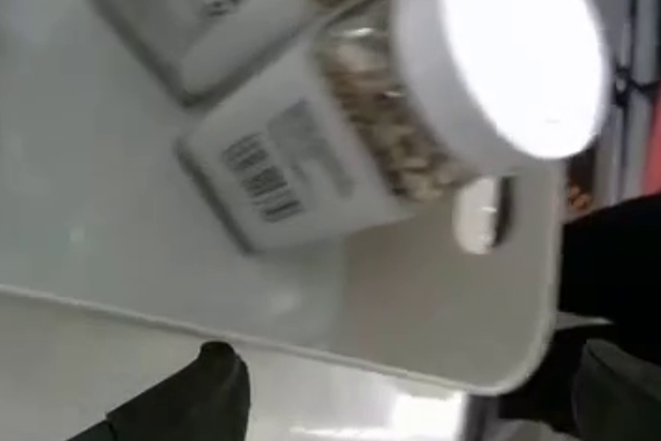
Input: Name the horizontal direction in the image that the white tray at (92, 232) should be moved to align with the gripper.
A. right B. left
Output: A
Input: Is it true that advancing the gripper 15 cm would make its fingertips undershoot the white tray at (92, 232)?
A. No B. Yes
Output: A
